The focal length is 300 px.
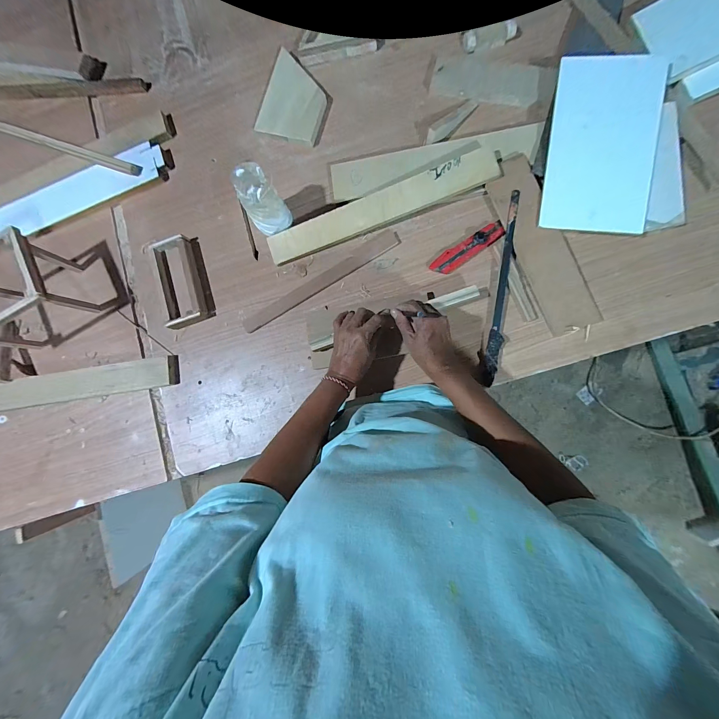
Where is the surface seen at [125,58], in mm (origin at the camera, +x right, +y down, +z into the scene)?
(-481, -619, 621)

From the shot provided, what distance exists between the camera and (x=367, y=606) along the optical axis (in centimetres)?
17.8

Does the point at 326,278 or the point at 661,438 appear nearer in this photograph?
the point at 326,278

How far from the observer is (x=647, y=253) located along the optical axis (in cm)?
47.7

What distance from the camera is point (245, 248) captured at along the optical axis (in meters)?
0.561

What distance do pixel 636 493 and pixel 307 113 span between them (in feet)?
5.184

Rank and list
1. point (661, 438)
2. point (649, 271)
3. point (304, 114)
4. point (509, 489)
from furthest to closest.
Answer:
point (661, 438)
point (304, 114)
point (649, 271)
point (509, 489)

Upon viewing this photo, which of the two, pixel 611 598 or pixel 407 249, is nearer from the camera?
pixel 611 598

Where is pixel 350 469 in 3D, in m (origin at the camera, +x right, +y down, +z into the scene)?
(-0.008, 0.099, 0.274)

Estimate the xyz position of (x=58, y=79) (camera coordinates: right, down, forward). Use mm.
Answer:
(-627, -582, 629)

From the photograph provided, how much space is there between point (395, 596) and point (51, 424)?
721 millimetres

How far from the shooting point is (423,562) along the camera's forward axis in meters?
0.194

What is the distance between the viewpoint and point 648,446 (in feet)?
3.659

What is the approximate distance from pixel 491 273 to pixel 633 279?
21.4cm

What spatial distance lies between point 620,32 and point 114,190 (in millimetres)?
927

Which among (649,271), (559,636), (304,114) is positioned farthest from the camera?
(304,114)

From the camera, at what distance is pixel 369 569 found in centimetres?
19.3

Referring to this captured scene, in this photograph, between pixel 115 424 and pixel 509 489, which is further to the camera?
pixel 115 424

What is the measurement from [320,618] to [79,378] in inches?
26.28

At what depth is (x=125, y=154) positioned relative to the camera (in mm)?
579

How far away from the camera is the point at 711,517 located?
1033mm

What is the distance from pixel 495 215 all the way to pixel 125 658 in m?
0.636

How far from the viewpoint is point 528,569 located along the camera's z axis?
188mm
